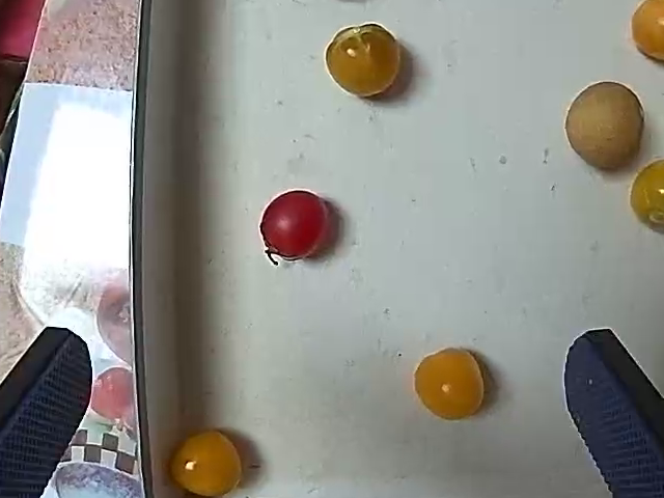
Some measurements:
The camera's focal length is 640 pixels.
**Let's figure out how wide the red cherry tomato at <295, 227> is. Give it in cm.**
2.1

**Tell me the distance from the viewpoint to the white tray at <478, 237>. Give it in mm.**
198

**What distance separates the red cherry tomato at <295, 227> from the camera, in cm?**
19.0

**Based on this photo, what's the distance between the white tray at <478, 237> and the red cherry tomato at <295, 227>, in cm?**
5.8

